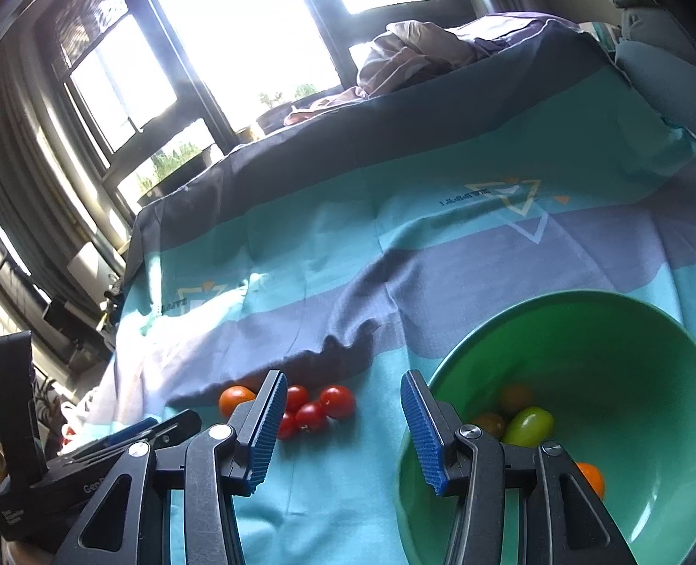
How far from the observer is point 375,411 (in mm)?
213

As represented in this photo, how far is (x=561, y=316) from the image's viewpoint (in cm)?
15.4

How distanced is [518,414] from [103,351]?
5.236 ft

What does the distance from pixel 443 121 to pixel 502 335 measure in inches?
17.50

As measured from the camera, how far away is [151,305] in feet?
1.692

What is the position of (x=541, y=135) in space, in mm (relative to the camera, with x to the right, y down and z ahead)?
(346, -271, 385)

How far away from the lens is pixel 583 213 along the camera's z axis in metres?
0.299

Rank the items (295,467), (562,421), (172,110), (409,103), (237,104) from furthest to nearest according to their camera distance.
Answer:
(237,104) > (172,110) > (409,103) > (295,467) > (562,421)

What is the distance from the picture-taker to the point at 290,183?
0.522m

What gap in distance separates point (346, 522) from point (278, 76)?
1.376 meters

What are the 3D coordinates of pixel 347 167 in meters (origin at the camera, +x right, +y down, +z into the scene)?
(-0.001, -0.212, 0.505)

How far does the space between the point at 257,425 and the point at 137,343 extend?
56.3cm

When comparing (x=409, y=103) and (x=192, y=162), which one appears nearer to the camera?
(x=409, y=103)

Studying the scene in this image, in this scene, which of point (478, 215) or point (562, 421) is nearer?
point (562, 421)

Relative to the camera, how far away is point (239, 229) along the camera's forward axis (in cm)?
53.1

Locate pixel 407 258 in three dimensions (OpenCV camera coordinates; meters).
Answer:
(0.074, -0.031, 0.353)

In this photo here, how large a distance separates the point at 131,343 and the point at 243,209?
1.187ft

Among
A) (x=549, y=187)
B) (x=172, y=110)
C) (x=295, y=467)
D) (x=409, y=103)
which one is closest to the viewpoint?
(x=295, y=467)

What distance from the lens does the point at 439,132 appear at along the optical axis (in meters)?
0.464

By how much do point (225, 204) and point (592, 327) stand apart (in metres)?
0.603

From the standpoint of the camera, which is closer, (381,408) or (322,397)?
(381,408)

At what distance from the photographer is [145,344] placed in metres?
0.468

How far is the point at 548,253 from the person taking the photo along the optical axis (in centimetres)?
27.2
